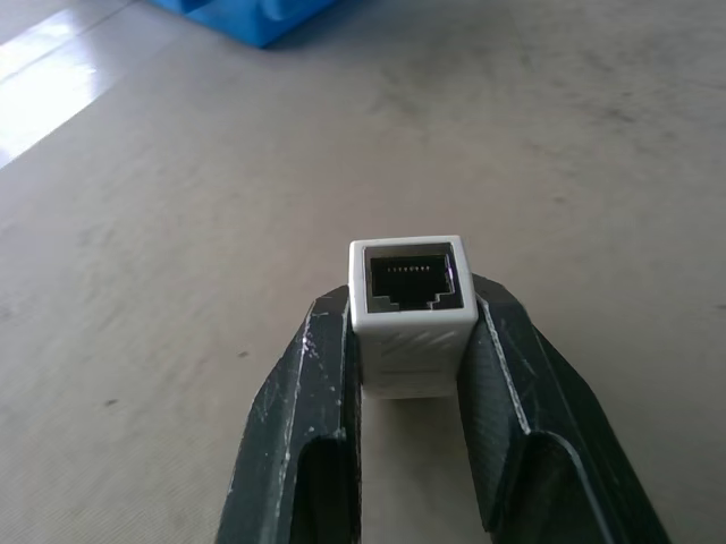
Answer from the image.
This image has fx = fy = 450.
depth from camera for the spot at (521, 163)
Roughly 145 mm
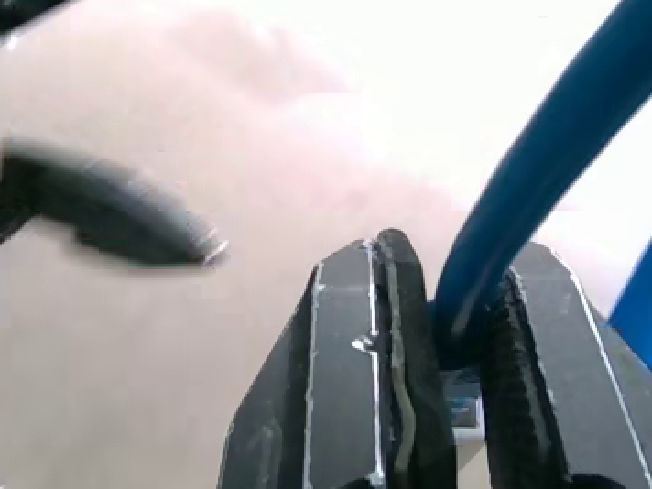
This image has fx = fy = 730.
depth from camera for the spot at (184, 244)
Roughly 191 mm
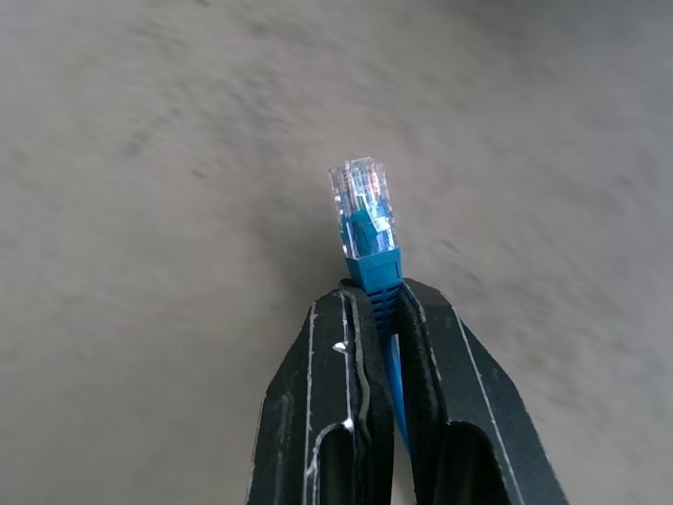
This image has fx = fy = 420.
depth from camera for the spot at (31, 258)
Roughly 114 mm
